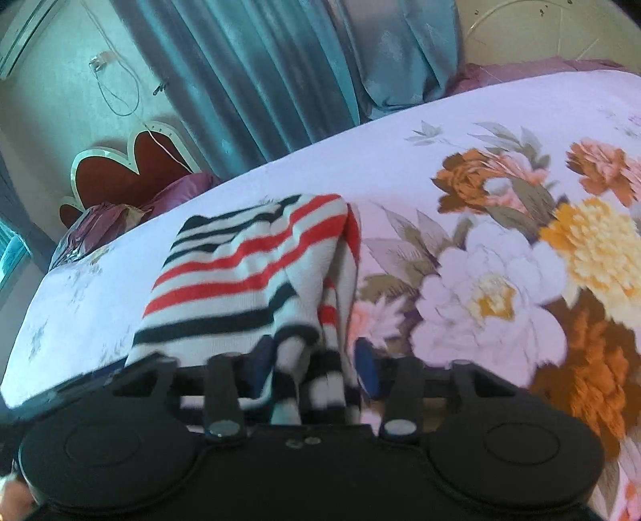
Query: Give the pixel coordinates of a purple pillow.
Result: (100, 229)
